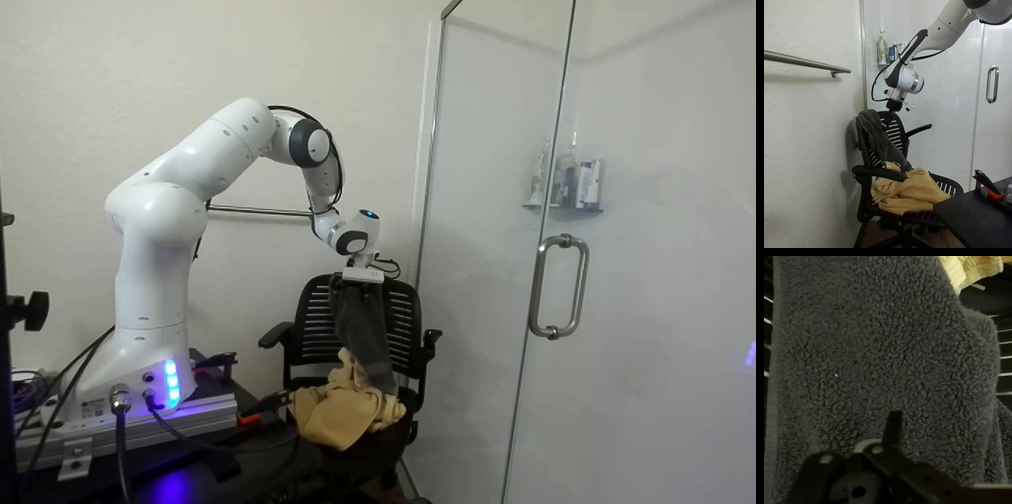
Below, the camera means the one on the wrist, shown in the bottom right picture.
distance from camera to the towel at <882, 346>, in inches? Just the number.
8.3

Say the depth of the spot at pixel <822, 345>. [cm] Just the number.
22.6

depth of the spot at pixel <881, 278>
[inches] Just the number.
8.4

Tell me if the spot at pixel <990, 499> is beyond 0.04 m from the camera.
yes

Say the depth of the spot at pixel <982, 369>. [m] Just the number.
0.182

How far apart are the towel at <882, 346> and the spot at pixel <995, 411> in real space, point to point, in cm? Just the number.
9.3

